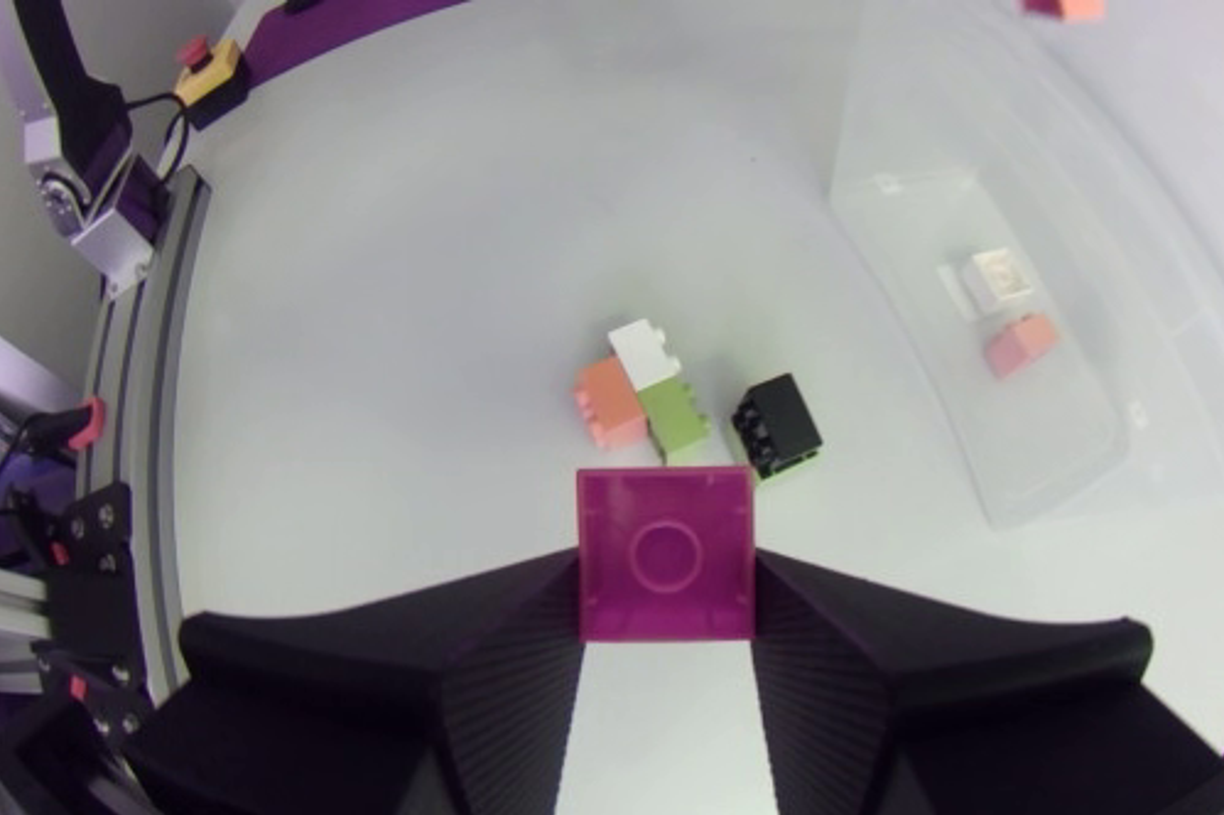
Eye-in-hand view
How wide must the gripper open to fit around the magenta brick at (665, 558)? Roughly is fine. Around 30mm, I'd say.
For this image, determine the depth of the magenta brick at (665, 558). Roughly is fine. The depth is 95mm.
